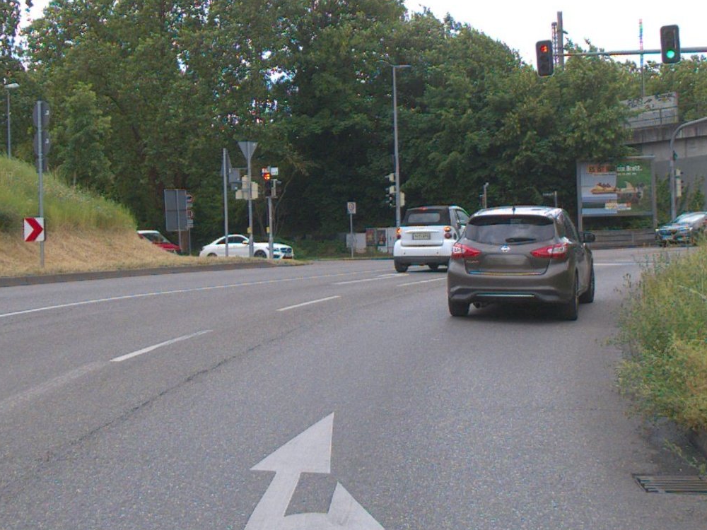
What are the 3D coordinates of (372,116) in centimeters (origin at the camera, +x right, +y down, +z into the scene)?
(113, -825, 6622)

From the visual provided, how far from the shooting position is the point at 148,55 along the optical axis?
60.0 meters

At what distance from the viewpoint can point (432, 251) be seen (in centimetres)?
2747

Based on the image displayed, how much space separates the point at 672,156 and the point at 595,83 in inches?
249

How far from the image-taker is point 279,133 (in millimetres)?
62742

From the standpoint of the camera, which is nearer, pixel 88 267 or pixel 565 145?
pixel 88 267

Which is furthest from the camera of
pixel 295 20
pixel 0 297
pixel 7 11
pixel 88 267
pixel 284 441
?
pixel 295 20

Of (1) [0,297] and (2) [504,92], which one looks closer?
(1) [0,297]

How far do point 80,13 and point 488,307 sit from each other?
177 ft

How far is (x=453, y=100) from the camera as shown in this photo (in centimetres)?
6161

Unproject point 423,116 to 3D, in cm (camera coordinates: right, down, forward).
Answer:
(376, -764, 6156)

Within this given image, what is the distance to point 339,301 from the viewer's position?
1890cm

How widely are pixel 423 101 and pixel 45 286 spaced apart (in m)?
42.9

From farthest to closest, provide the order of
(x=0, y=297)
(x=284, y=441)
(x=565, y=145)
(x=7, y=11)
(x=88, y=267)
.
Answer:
(x=565, y=145) → (x=7, y=11) → (x=88, y=267) → (x=0, y=297) → (x=284, y=441)

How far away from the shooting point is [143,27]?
66.3 m

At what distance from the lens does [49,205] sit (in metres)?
30.5

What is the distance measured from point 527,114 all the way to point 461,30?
11721 mm

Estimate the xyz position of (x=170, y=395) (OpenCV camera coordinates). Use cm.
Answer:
(-151, 103, 937)

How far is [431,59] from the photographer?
63170mm

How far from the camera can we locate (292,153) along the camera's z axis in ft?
210

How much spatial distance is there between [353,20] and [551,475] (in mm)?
60960

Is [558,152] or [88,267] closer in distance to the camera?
[88,267]

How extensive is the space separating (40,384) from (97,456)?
9.84 ft
